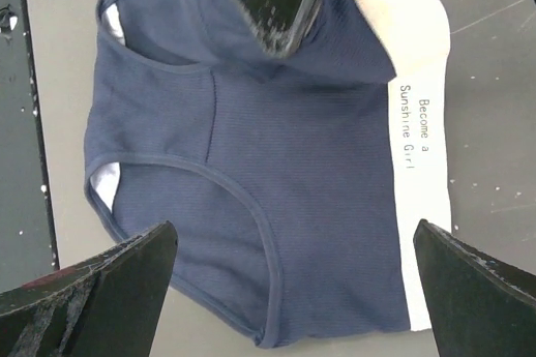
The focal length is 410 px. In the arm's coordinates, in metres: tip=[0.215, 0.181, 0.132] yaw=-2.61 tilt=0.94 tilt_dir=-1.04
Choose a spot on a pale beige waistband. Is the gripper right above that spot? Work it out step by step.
Pale beige waistband: pixel (421, 196)
Where the gripper would land: (297, 220)
Gap right in the picture ≈ 0.082 m
Gap up in the picture ≈ 0.017 m
Picture right, in the arm's axes = (cos(yaw), sin(yaw)) = (cos(-2.61), sin(-2.61)) = (-0.862, -0.507)
Picture up, in the arm's axes = (-sin(yaw), cos(yaw)) = (0.507, -0.862)
Move = gap right × picture right + gap up × picture up = 0.082 × (-0.862, -0.507) + 0.017 × (0.507, -0.862) = (-0.062, -0.056) m
New position = tip + move = (0.215, 0.181) + (-0.062, -0.056) = (0.153, 0.125) m
Length of the move = √((-0.062)² + (-0.056)²) = 0.084 m
Lined up (within 0.02 m)? 0.084 ≥ 0.02, so no
